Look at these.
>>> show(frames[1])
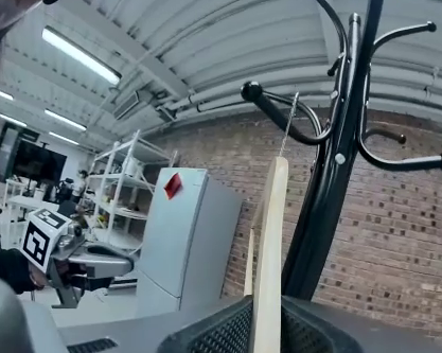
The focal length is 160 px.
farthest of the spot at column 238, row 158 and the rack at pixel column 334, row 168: the spot at column 238, row 158
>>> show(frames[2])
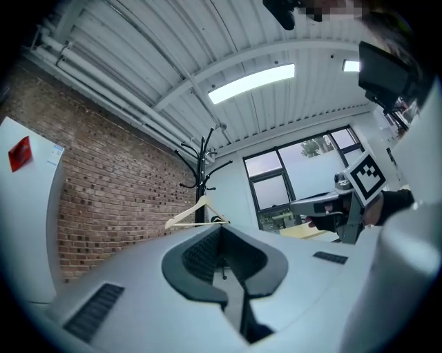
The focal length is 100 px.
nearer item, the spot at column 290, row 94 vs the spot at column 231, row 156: the spot at column 290, row 94
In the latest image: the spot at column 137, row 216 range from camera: 104 centimetres
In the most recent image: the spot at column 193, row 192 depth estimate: 223 centimetres
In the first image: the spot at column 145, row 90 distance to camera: 244 centimetres
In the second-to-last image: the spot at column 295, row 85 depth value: 129 centimetres
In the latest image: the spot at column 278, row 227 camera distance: 203 centimetres
